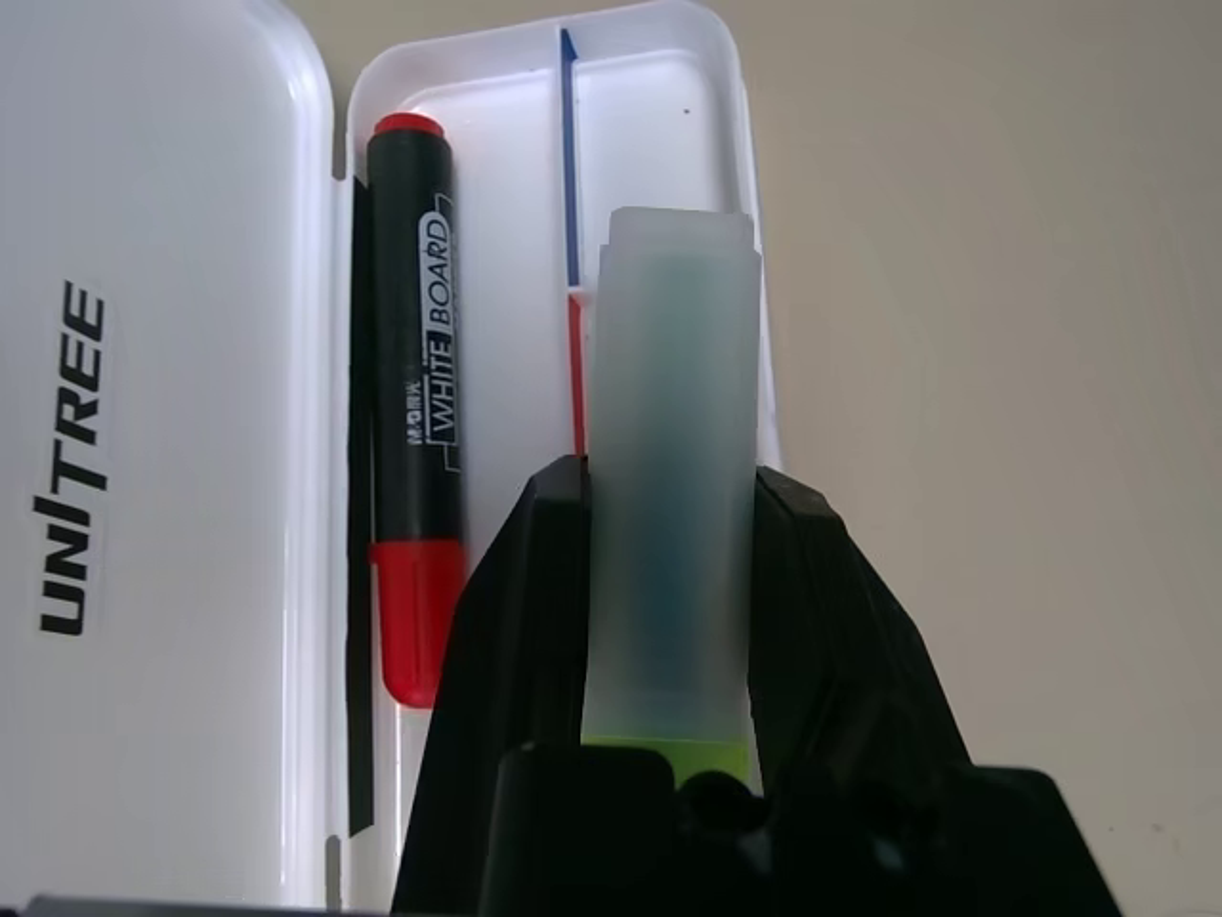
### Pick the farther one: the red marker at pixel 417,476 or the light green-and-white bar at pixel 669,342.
The red marker

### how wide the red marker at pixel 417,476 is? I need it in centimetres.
1.6 cm

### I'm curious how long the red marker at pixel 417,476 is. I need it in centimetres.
12.4 cm

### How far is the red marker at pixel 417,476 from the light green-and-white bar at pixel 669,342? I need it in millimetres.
65 mm

